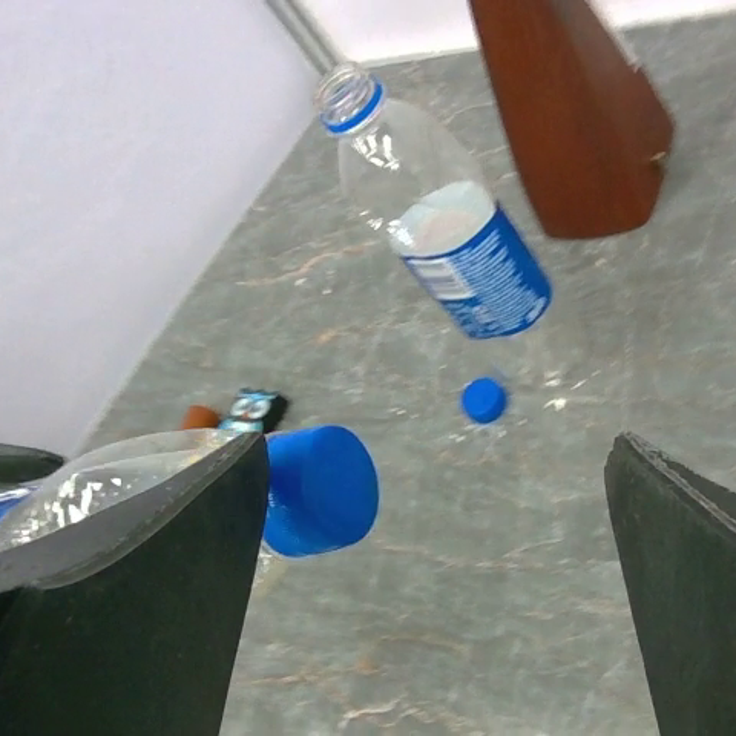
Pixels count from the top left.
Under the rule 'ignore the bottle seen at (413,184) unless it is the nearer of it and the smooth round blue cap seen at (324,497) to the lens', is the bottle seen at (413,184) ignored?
yes
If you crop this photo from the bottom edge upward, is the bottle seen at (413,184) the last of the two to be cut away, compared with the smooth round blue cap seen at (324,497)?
yes
